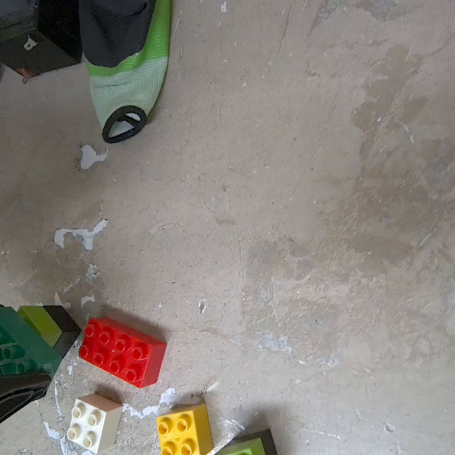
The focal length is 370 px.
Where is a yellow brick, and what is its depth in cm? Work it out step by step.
Location: (182, 426)
Edges: (158, 437), (209, 430)
Apparent span = sqrt((209 - 158)^2 + (437 - 430)^2) = 51 px
Physical span ≈ 3.7 cm
Depth = focal length * physical span / apparent span = 370 * 3.7 / 51 = 26.8 cm
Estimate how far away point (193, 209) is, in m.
0.294
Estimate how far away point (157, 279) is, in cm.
30.0
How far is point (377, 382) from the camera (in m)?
0.242
